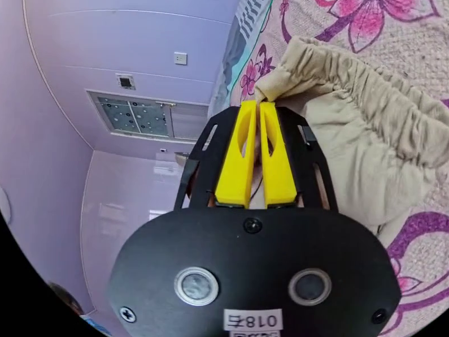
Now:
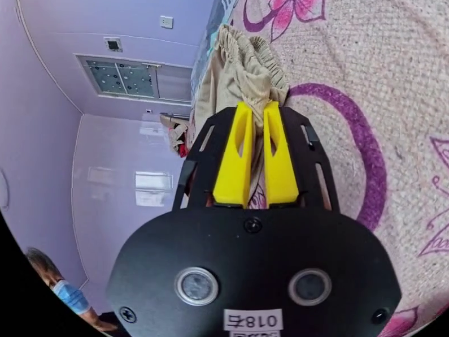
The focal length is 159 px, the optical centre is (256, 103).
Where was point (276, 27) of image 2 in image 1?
[358, 35]
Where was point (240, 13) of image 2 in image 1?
[278, 34]
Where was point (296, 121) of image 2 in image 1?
on the gripper
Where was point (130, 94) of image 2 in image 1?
[144, 133]
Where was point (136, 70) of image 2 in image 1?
[150, 109]
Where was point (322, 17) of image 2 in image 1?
[436, 14]
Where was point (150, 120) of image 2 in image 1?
[164, 160]
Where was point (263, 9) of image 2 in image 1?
[320, 20]
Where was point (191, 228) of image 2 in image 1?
on the gripper
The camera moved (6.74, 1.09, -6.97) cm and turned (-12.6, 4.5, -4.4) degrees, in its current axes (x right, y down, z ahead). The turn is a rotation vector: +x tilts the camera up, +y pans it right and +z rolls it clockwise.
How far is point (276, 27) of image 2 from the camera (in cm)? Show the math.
Same point in image 1: (358, 35)
Lens distortion: too large to triangulate
Estimated depth ≈ 18.7 cm
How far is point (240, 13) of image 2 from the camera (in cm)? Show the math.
Same point in image 1: (278, 34)
Lens distortion: too large to triangulate
Estimated depth ≈ 32.7 cm
